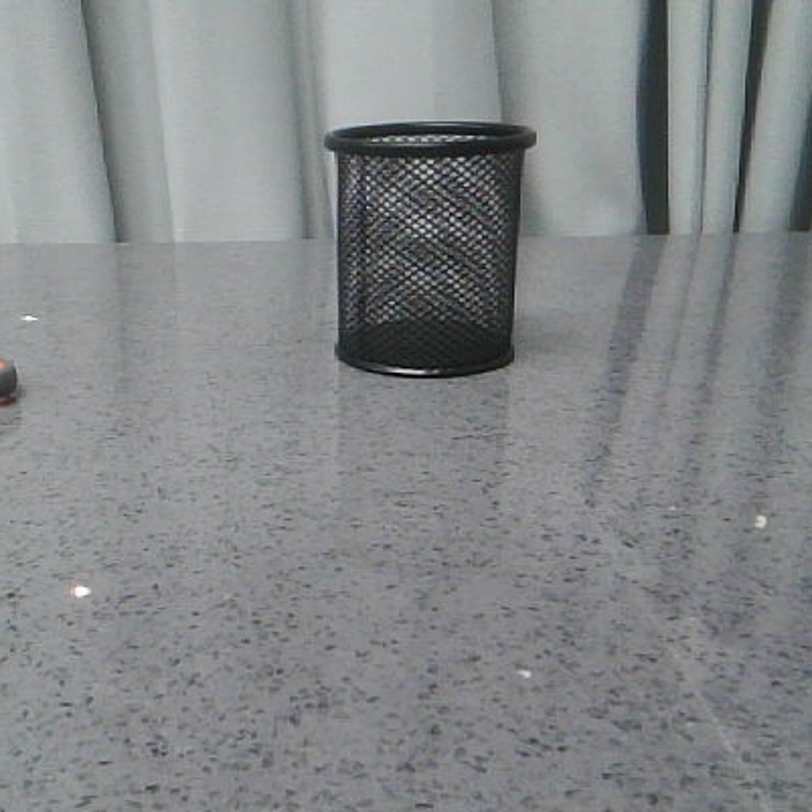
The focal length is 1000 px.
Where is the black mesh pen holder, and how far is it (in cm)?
(430, 252), 40.4 cm
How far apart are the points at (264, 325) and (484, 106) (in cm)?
21.4
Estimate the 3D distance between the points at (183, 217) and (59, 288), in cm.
10.2
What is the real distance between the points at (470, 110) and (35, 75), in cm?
28.9
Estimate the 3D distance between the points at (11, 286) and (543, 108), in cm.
41.5
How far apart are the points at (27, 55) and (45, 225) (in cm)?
10.9
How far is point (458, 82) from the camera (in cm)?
65.9
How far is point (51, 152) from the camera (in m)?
0.678
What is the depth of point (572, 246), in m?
0.742
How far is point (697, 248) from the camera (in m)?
0.721
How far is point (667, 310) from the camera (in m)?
0.736
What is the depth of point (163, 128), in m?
0.703
